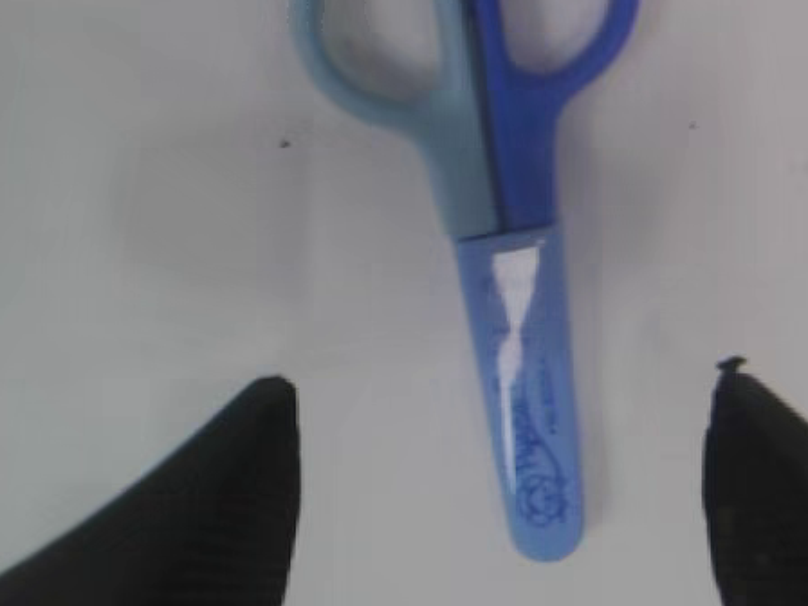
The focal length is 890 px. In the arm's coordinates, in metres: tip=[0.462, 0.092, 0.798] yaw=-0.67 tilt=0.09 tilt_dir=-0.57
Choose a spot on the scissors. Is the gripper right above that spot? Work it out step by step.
Scissors: pixel (480, 127)
Going straight down, the gripper lands at: (484, 322)
Gap right in the image: about 0.000 m
Gap up in the image: about 0.034 m
Image right, in the arm's axes = (cos(yaw), sin(yaw)) = (cos(-0.67), sin(-0.67)) = (0.784, -0.621)
Image up, in the arm's axes = (-sin(yaw), cos(yaw)) = (0.621, 0.784)
Move = gap right * image right + gap up * image up = 0.000 * (0.784, -0.621) + 0.034 * (0.621, 0.784) = (0.021, 0.027) m
New position = tip + move = (0.462, 0.092) + (0.021, 0.027) = (0.483, 0.119) m
Distance to move = sqrt(0.021^2 + 0.027^2) = 0.034 m
Lined up (within 0.02 m)? 0.034 >= 0.02, so no
